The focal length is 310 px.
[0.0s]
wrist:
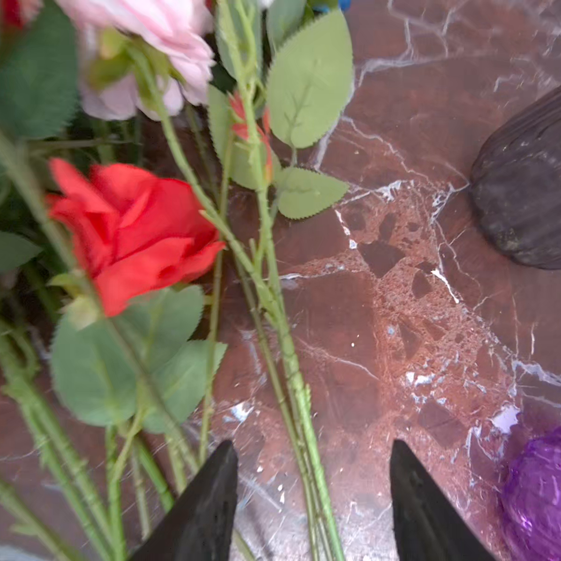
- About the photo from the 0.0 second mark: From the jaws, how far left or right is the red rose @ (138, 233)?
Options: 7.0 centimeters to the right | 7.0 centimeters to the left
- 7.0 centimeters to the left
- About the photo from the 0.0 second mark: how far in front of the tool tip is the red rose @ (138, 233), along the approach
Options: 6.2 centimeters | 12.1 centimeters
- 6.2 centimeters
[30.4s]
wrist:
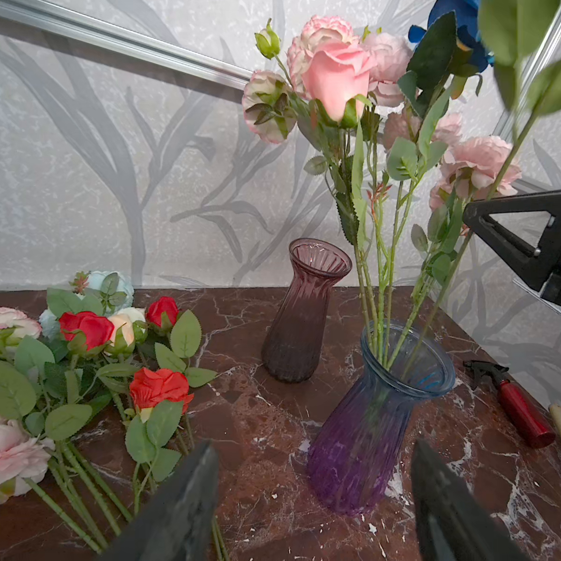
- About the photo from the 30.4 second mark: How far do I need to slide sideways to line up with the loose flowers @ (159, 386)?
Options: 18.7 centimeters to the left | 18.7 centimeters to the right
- 18.7 centimeters to the left
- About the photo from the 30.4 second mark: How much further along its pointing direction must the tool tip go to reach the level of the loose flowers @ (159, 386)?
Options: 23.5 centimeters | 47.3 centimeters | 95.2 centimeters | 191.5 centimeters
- 23.5 centimeters
